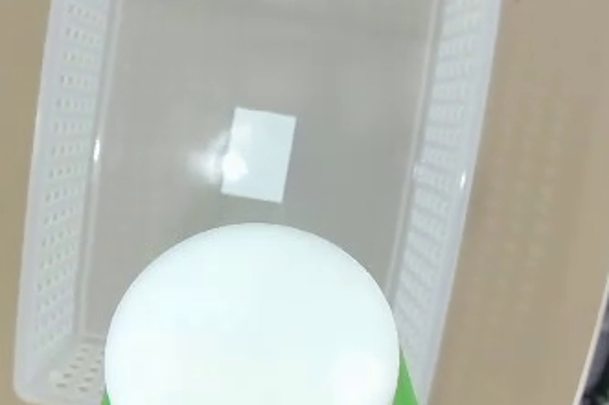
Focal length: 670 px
**What's the camera's distance to the flask in cm? A rough figure will do.**
11 cm

**How wide do my fingers need to spread to hold the small white square sticker in cm? A rough figure will do.**
4 cm

**please estimate depth for the basket
Report lengths in cm. A rough figure will do.**
35 cm

